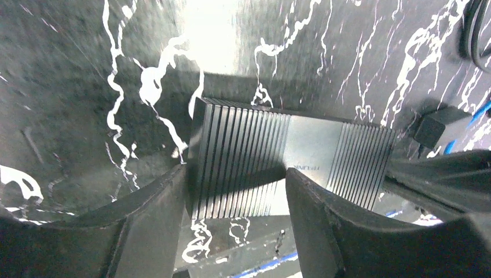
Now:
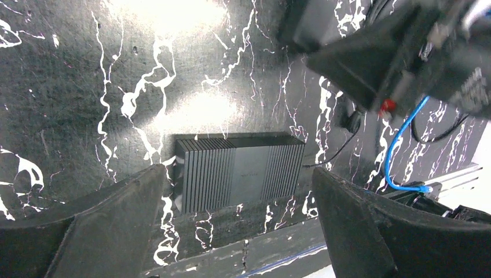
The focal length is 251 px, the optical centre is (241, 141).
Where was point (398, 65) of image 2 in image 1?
out of view
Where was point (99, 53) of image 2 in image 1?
[100, 5]
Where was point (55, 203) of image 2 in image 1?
[61, 215]
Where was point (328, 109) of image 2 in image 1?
[405, 83]
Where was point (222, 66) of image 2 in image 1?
[285, 25]
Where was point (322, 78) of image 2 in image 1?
[412, 41]
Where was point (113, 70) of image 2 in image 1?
[126, 35]
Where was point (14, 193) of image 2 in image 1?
[4, 209]
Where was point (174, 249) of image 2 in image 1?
[205, 247]
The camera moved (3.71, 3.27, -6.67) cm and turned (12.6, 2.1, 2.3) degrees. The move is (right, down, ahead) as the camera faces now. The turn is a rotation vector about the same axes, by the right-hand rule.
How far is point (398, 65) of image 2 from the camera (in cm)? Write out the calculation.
In image 1: out of view, so can't triangulate
Estimated depth ≈ 17.6 cm
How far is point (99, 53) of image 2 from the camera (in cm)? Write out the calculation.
In image 1: (100, 5)
Lens distortion: small
Corrected for the turn = (100, 5) rotated by (-12.6, -2.1, -2.3) degrees = (96, 73)
Disparity in y = 73 − 53 = 20 px
Pixels from centre = 73 − 141 = -68 px
Depth = (focal length × move down − pixels from centre × move ahead) / disparity = (251 × 3.27 − (-68) × (-6.67)) / 20 = (820.77 − 453.56) / 20 = 367.21 / 20 = 18.4 cm
